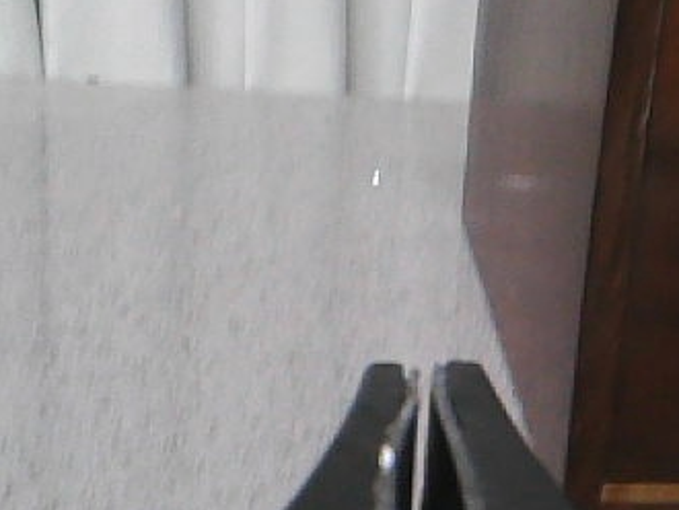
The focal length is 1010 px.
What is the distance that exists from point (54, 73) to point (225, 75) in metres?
0.124

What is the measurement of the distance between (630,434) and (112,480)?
0.157 metres

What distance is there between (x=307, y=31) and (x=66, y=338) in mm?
403

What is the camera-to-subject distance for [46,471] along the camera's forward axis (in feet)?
1.083

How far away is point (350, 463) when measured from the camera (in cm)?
9.0

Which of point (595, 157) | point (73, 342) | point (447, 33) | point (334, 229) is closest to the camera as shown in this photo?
point (595, 157)

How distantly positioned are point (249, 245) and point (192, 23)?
31.5 centimetres

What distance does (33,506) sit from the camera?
0.315m

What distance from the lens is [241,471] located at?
33.2 centimetres

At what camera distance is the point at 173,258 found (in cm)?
48.1

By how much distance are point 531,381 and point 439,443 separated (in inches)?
10.18

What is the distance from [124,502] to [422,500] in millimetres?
226

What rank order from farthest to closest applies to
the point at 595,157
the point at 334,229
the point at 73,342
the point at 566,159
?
the point at 334,229 > the point at 73,342 > the point at 566,159 > the point at 595,157

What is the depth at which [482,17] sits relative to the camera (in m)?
0.483

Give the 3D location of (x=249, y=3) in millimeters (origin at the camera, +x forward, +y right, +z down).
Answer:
(739, -66, -185)

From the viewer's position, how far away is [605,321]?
28.0 centimetres

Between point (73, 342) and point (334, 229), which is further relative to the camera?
point (334, 229)

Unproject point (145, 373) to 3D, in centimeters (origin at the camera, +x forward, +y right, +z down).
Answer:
(38.5, -7.0, 4.2)

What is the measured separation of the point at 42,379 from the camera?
1.250 feet

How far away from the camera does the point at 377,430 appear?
0.096 meters

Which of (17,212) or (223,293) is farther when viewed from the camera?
(17,212)

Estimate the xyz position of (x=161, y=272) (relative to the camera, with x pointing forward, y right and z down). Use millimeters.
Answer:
(466, -79, 7)

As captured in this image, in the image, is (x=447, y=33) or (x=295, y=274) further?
(x=447, y=33)
